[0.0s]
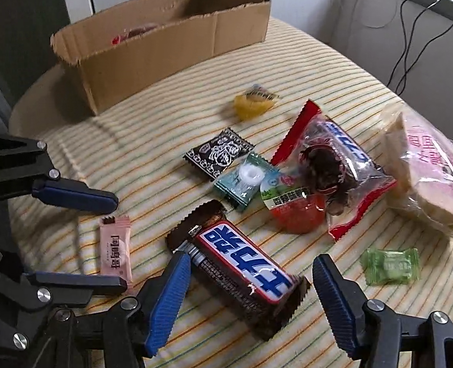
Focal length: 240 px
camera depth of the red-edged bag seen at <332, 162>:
0.136 metres.
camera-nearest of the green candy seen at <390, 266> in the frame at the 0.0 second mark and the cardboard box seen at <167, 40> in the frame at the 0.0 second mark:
The green candy.
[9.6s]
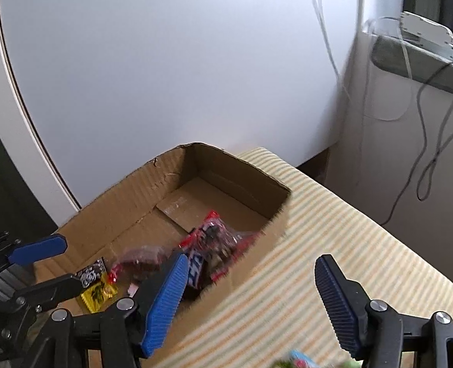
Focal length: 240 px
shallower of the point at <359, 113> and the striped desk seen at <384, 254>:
The striped desk seen at <384, 254>.
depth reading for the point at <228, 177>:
0.303 metres.
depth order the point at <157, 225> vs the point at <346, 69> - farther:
The point at <346, 69>.
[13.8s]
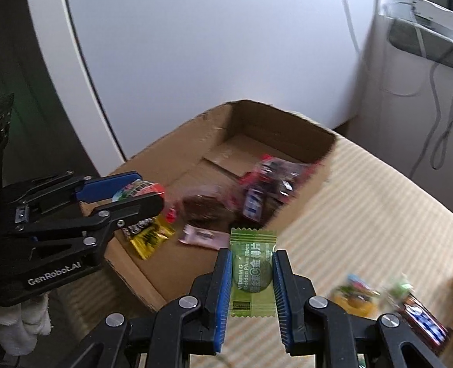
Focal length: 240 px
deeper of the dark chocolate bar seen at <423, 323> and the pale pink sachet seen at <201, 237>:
The pale pink sachet.
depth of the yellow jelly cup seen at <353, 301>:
0.167 metres.
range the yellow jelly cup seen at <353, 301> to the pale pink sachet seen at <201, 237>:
0.159 metres.
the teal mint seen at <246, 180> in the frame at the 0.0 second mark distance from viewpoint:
0.159 metres.
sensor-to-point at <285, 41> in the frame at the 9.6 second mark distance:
0.336 metres.
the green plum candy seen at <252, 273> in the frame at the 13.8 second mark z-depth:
0.115 metres.
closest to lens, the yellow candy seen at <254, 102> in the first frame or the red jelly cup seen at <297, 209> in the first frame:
The red jelly cup.
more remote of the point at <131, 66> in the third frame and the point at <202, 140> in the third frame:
The point at <202, 140> in the third frame.
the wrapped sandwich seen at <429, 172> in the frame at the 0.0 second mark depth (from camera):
0.132 metres.
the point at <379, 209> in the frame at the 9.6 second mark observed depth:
0.572 metres.
